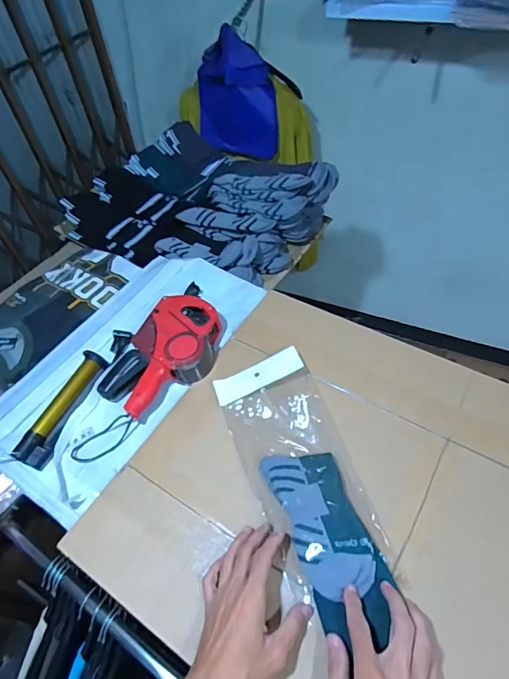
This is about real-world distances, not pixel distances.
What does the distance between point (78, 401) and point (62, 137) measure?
5.093 ft

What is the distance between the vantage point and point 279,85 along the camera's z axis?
1.265m

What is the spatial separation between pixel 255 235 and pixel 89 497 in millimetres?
602

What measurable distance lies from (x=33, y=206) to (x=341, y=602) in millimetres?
1851

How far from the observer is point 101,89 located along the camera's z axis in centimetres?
182.7

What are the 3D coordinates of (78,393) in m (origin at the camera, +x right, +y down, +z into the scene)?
(-0.274, 0.083, 0.670)

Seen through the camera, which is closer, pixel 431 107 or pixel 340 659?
pixel 340 659

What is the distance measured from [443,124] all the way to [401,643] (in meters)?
1.500

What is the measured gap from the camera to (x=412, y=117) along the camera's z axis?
144.7cm

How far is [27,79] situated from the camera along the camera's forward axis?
5.185 ft

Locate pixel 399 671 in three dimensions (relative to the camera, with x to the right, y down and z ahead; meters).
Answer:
(0.131, 0.299, 0.389)

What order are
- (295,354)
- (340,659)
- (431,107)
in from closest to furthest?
(340,659) → (295,354) → (431,107)

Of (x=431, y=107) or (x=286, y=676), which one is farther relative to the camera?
(x=431, y=107)

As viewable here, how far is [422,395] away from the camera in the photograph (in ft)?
2.095

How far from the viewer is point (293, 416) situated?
1.991ft

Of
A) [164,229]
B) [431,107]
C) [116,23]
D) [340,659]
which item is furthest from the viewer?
[116,23]

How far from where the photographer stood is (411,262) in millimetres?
1728

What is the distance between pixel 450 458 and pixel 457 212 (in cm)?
129.6

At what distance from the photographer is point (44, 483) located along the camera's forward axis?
59.9 cm

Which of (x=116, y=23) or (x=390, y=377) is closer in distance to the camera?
(x=390, y=377)

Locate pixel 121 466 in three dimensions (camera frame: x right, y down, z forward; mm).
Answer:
(-189, 180, 612)

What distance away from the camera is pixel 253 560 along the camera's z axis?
0.470 meters

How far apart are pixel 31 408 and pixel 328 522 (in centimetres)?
47.7
